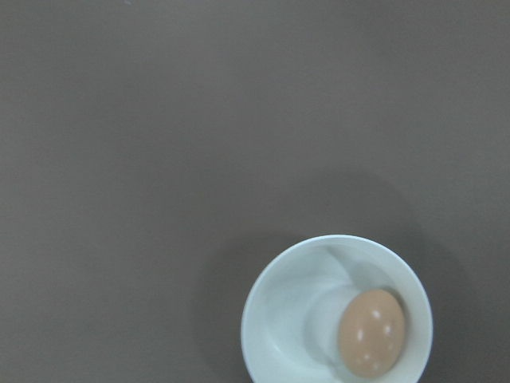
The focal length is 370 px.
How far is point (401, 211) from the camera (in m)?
0.259
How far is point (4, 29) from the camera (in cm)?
24.3
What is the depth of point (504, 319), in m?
0.262
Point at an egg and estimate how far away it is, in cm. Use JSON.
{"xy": [372, 322], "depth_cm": 22.7}
